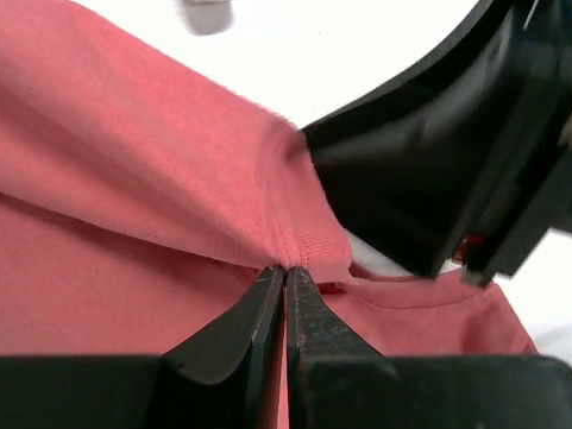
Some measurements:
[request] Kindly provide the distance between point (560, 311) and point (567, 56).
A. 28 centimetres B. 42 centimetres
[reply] A. 28 centimetres
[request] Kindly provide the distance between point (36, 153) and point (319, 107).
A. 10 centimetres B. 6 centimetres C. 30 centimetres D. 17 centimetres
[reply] D. 17 centimetres
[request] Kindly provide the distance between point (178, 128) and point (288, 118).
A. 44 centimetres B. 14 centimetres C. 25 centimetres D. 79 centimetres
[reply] B. 14 centimetres
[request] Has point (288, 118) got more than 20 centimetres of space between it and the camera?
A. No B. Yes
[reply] B. Yes
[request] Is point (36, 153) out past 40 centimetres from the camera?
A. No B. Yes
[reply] A. No
